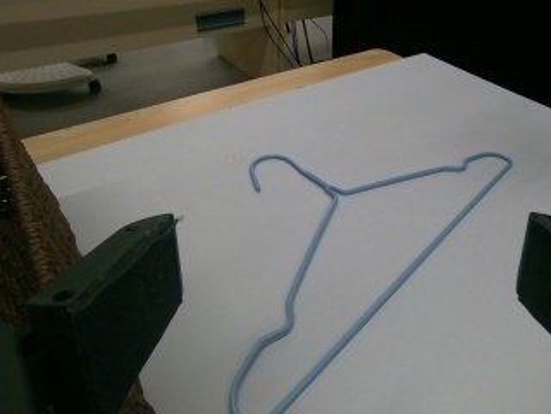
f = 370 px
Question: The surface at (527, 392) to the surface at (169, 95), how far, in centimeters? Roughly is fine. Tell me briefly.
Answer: Somewhere around 175 centimetres.

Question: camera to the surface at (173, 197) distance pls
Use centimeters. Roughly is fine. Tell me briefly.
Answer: Depth: 36 centimetres.

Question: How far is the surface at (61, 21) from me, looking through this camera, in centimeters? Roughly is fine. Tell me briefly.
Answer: The surface at (61, 21) sits about 120 centimetres away.

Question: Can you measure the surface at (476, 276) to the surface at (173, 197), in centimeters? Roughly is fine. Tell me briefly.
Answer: It's about 27 centimetres.

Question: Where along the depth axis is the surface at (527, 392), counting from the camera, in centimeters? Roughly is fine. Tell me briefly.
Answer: Close to 22 centimetres.

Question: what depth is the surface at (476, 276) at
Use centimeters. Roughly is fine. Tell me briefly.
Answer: Roughly 29 centimetres.

